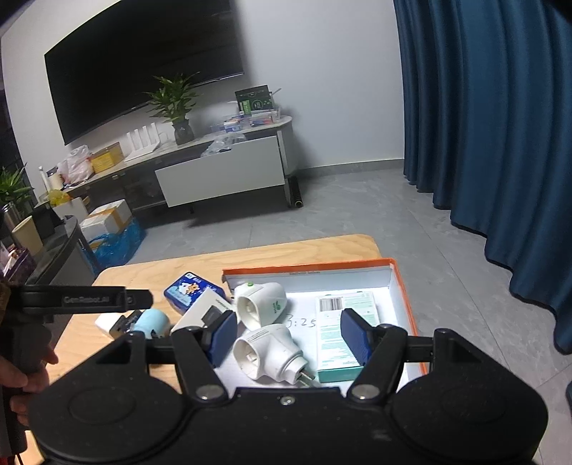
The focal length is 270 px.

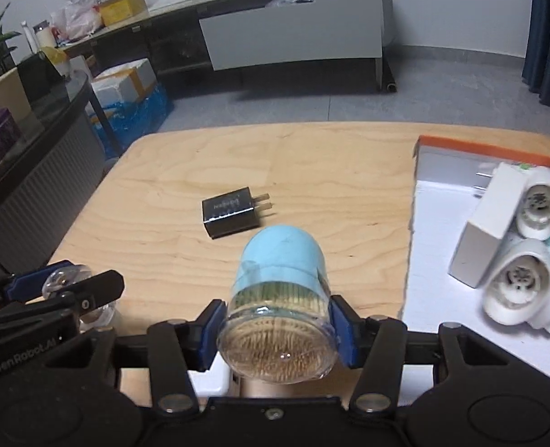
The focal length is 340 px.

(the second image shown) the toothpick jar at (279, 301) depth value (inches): 4.6
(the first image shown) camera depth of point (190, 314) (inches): 11.1
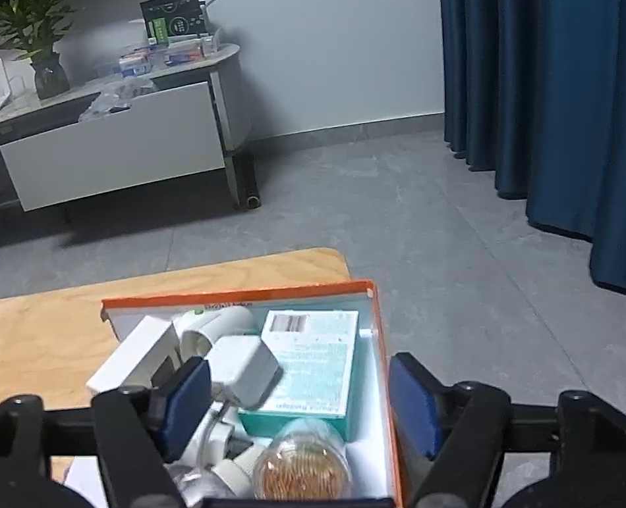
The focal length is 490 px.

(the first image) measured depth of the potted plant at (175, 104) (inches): 43.8
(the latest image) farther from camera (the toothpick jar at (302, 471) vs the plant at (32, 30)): plant
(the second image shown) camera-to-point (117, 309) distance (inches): 10.0
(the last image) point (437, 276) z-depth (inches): 41.8
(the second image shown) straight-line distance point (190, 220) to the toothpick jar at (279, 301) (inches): 8.4
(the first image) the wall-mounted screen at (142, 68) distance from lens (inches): 42.6
